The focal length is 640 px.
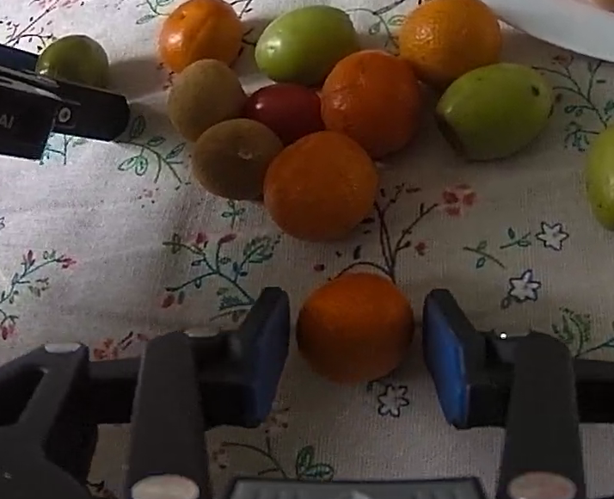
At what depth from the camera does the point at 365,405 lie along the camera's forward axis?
0.167 meters

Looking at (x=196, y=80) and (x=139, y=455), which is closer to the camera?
(x=139, y=455)

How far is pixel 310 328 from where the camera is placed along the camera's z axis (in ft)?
0.462

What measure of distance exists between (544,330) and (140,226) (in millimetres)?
134

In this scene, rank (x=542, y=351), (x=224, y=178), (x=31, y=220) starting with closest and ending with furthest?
(x=542, y=351)
(x=224, y=178)
(x=31, y=220)

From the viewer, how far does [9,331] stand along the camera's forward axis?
209 millimetres

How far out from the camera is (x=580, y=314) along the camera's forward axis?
0.531 feet

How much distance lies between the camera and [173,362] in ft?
0.299

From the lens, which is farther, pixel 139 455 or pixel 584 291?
pixel 584 291

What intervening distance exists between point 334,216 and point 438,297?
54 millimetres

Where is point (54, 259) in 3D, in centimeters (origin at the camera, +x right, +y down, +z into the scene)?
(-9.0, 0.6, 21.8)

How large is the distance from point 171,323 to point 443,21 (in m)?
0.125

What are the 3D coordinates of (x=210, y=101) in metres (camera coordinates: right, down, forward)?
(-0.032, -0.047, 0.203)

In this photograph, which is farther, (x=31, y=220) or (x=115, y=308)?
(x=31, y=220)

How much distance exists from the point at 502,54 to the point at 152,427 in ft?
0.580

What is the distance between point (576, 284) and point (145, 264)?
0.436ft

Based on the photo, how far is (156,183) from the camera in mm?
221

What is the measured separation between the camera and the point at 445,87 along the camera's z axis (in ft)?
0.632

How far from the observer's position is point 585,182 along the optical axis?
0.584ft

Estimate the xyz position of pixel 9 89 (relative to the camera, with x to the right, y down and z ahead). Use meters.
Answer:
(-0.081, -0.040, 0.155)

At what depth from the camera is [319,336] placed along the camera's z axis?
13.9 cm

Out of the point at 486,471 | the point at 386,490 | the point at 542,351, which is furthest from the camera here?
the point at 486,471

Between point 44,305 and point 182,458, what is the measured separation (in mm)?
161
